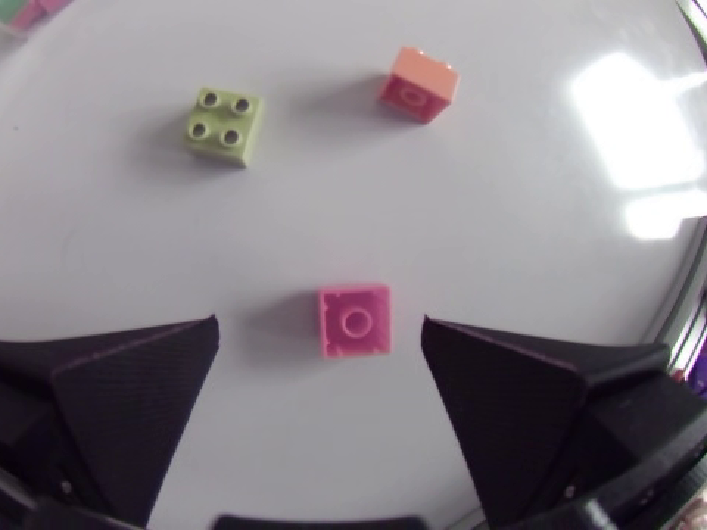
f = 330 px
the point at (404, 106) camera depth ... 16 cm
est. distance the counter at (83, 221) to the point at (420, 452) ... 24 cm
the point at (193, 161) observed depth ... 15 cm
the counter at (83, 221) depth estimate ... 14 cm
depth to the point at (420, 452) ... 18 cm
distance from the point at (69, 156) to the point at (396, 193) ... 19 cm
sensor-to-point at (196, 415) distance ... 16 cm
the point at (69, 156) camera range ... 14 cm
